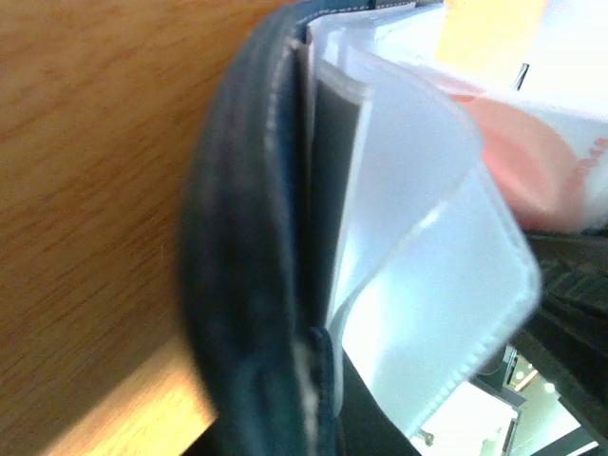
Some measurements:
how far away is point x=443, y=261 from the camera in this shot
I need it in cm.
8.0 cm, roughly.
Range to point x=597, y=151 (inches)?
I'd estimate 3.2 in.
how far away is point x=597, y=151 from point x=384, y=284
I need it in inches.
Close to 2.2 in.
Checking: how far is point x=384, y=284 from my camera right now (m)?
0.083 m or so.
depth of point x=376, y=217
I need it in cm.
Roughly 7.5 cm.
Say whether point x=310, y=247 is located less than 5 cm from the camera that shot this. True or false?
false
